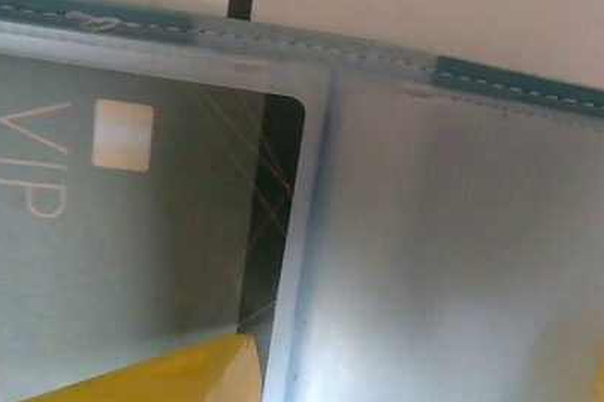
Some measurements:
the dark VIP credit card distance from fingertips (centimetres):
5
